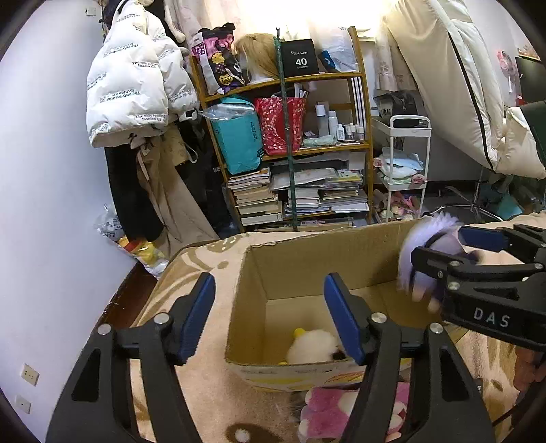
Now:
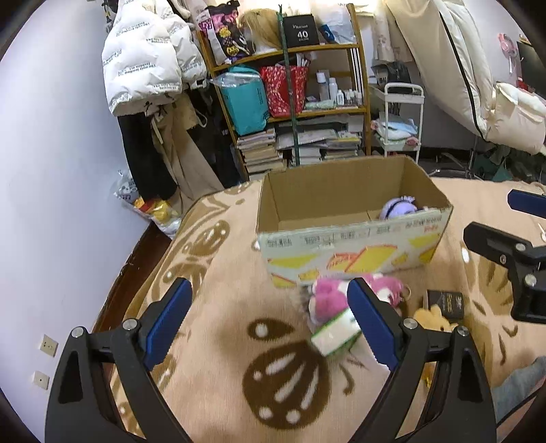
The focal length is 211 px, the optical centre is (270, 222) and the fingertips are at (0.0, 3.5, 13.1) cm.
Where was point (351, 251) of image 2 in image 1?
[358, 371]
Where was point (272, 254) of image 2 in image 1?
[251, 377]
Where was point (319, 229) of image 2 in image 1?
[312, 365]
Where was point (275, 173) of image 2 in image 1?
[260, 247]
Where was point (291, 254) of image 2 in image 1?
[276, 377]
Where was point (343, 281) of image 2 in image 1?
[345, 394]
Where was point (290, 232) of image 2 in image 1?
[274, 366]
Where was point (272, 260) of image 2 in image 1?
[251, 379]
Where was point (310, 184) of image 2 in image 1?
[304, 258]
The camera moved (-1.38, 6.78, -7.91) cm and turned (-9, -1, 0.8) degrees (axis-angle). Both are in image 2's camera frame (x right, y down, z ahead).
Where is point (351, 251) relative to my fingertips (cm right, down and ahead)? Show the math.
Match in image 1: (358, 371)
Lens distortion: too large to triangulate
Depth: about 23.1 cm
Right of the camera: about 9.5 cm
Down from the camera: about 3.5 cm
Offset = (right, down, depth) - fingertips = (9.5, 3.5, 23.1) - (0.0, 3.5, 13.1) = (9.5, 0.0, 10.0) cm
Between the fingers? no
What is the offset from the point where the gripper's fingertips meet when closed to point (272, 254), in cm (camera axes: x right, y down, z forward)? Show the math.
Match in image 1: (251, 377)
Lens distortion: too large to triangulate
Depth: about 24.0 cm
Right of the camera = (x - centre x) * depth / focal length = (272 - 270) * 24.0 / 211 = 0.2 cm
Down from the camera = (y - centre y) * depth / focal length = (254 - 222) * 24.0 / 211 = 3.6 cm
Offset = (right, down, depth) - fingertips = (0.2, 3.6, 24.0) - (0.0, 3.5, 13.1) = (0.2, 0.1, 10.9) cm
Between the fingers? no
